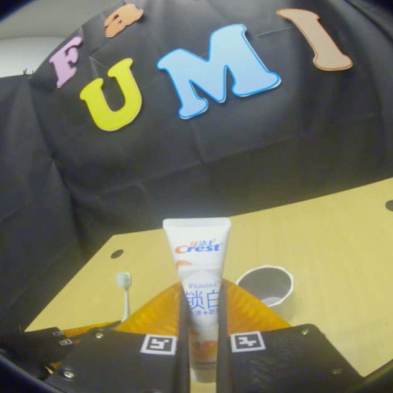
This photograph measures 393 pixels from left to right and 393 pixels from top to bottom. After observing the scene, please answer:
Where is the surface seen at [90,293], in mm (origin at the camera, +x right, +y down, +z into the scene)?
(-283, 292, 417)

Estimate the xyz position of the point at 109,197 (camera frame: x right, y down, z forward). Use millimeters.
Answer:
(-400, 6, 859)

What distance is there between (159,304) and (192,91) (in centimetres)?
65.9

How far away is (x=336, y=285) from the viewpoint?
0.754ft

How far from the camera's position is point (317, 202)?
47.3cm

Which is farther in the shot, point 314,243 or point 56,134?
point 56,134

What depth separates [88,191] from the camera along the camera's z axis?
890mm

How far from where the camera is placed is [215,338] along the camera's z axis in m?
0.106

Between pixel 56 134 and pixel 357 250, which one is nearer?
pixel 357 250

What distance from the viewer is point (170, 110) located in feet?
2.047

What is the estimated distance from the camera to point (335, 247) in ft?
1.005

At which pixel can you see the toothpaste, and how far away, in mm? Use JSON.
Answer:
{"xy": [198, 261], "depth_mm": 122}

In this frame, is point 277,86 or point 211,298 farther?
point 277,86

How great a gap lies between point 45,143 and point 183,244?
45.34 inches

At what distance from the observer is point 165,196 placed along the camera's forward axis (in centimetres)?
76.0

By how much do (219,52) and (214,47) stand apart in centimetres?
2.8

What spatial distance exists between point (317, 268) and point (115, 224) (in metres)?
0.882

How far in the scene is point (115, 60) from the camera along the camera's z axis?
60.2 cm
